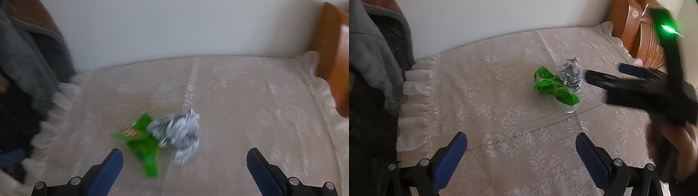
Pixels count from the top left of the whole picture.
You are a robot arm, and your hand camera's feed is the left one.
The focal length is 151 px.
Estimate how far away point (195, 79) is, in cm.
29.8
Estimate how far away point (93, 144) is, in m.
0.234
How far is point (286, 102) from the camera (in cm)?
23.1
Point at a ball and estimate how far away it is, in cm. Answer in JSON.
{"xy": [182, 132], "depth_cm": 17.6}
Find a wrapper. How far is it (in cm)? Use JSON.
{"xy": [143, 144], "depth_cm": 19.0}
